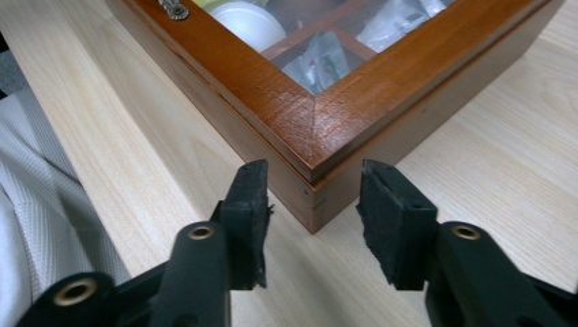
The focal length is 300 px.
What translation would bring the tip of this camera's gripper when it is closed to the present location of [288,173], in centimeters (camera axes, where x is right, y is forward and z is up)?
(-0.9, 0.2, 0.3)

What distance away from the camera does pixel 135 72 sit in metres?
0.214

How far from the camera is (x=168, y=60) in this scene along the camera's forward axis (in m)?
0.170

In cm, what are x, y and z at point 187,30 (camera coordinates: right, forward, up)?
(-4.6, 13.3, 6.0)

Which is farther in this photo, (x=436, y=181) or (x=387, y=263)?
(x=436, y=181)

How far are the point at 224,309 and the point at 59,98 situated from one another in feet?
0.748

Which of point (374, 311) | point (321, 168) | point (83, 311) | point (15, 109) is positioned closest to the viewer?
point (83, 311)

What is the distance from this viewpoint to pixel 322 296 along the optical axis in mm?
131

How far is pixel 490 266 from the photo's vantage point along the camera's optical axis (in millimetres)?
57

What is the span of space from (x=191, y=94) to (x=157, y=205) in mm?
67

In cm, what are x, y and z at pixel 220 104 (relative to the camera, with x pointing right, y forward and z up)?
(-3.1, 13.4, 2.7)

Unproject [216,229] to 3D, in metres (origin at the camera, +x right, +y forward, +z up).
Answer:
(-0.017, 0.068, -0.015)

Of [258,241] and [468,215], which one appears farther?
[468,215]

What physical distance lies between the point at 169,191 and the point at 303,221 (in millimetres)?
76

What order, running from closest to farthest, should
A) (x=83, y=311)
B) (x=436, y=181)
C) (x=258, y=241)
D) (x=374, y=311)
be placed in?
(x=83, y=311)
(x=258, y=241)
(x=374, y=311)
(x=436, y=181)

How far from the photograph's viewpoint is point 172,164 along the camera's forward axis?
172 millimetres

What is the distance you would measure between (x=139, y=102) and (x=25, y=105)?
7.74 inches

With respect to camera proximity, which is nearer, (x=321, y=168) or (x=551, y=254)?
(x=321, y=168)

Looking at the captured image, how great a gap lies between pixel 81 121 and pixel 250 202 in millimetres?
180

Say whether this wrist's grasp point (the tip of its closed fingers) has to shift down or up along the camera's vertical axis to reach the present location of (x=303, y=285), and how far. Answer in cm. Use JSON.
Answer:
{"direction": "down", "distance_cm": 4.9}

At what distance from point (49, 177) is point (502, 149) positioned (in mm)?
349

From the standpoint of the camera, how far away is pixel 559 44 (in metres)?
0.204

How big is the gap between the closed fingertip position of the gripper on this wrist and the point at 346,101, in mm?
32

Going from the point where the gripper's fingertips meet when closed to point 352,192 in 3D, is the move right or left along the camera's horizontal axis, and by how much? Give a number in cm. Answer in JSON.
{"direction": "right", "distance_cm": 2.1}

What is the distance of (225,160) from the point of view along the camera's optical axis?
171 mm

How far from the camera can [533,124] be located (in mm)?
172

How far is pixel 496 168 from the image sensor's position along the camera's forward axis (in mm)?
159
